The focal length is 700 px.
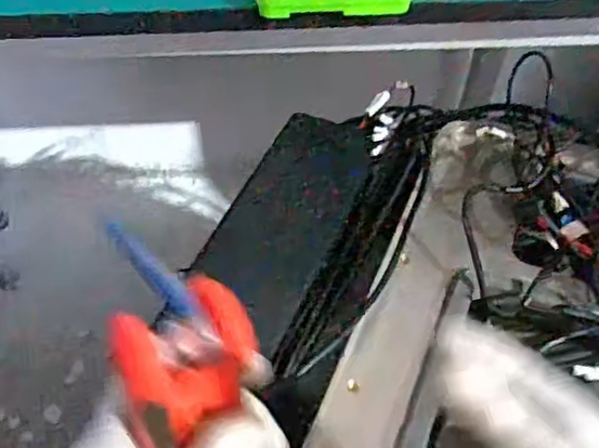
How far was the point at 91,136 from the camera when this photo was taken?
132.0cm

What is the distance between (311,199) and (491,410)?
322 millimetres

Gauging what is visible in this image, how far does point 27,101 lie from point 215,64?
343 mm

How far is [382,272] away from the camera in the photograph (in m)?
0.477

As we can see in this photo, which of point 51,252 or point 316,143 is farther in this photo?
point 51,252

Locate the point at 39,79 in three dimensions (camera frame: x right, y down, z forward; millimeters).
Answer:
(-464, -258, 1240)

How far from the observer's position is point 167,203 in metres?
1.398

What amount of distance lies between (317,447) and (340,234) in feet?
0.542

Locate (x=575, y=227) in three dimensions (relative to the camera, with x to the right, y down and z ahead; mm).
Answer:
(188, 2, 481)

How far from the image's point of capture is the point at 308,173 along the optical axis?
54.7 centimetres

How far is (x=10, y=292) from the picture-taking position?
1343mm

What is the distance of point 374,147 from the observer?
0.565 meters

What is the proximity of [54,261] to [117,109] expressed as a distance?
33.0cm

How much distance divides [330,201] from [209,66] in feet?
2.717

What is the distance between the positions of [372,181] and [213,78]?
82.1cm

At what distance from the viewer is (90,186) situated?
4.467 feet

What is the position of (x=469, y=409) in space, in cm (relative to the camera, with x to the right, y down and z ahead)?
(5.3, 5.8, 22.2)

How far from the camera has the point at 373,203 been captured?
0.527 m

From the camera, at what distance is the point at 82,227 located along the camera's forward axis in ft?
4.540
